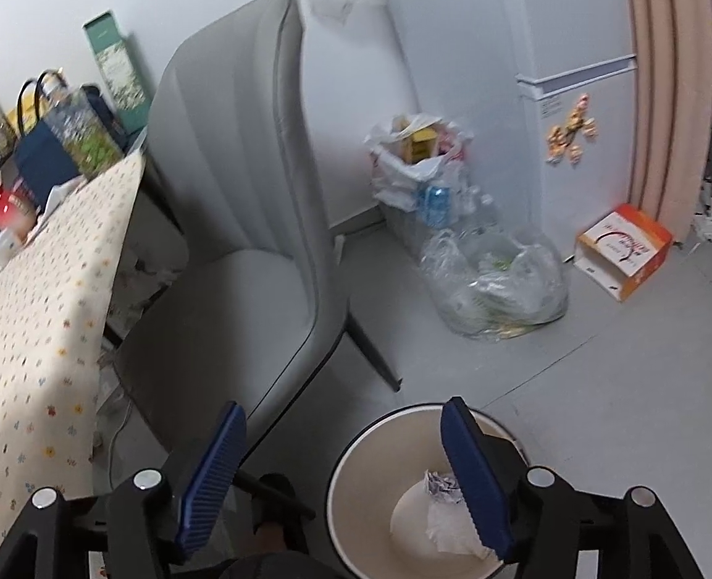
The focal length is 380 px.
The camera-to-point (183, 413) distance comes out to 540 mm.
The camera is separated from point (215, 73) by 564 mm.
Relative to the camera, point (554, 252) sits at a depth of 747 mm.
